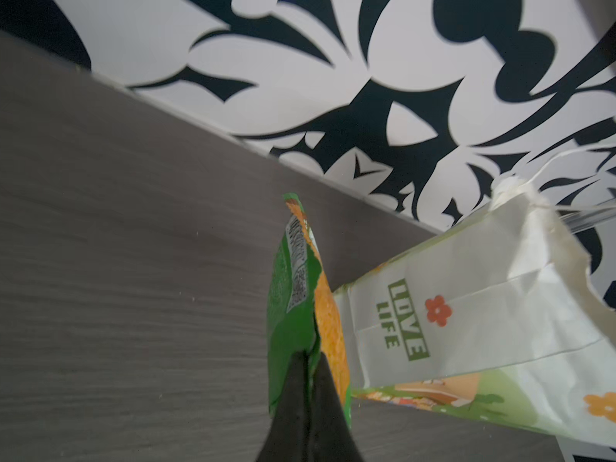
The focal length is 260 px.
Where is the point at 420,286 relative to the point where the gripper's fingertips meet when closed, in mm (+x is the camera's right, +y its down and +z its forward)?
(117, 6, 173)

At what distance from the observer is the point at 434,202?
2.046ft

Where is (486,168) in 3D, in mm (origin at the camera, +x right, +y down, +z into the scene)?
(370, -121, 536)

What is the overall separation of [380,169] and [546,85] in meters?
0.267

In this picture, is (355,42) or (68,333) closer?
(68,333)

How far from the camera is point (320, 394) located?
0.240 feet

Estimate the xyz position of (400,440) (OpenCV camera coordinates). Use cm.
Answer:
(12.6, 26.7, 36.5)

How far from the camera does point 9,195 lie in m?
0.227

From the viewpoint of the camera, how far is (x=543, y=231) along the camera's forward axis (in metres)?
0.207

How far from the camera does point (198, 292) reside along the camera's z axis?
11.25 inches

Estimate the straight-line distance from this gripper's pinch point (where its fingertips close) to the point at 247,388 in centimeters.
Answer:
22.2

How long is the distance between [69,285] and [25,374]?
0.064 metres

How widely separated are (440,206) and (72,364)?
0.687 meters

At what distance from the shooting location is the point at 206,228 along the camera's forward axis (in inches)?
12.69

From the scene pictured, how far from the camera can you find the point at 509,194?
22.1cm

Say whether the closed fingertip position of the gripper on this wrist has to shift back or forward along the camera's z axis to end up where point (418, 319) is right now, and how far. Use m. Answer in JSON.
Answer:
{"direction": "forward", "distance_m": 0.169}

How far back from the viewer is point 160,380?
0.238 m

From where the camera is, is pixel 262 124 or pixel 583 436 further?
pixel 262 124

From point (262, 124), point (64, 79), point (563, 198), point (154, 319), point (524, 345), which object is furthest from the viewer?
point (563, 198)

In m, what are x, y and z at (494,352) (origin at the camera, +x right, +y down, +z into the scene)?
(0.151, 0.092, 0.216)

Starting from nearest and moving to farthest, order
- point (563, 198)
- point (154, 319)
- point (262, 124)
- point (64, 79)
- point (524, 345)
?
point (524, 345) < point (154, 319) < point (64, 79) < point (262, 124) < point (563, 198)

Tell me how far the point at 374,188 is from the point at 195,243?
39.6 cm

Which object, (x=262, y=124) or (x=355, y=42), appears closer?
(x=355, y=42)

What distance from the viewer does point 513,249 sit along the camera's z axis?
0.211 meters

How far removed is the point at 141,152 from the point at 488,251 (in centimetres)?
38.4

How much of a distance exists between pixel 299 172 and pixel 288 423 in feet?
1.386

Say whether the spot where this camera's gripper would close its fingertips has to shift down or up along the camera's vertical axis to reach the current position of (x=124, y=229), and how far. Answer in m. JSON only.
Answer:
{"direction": "up", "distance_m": 0.049}
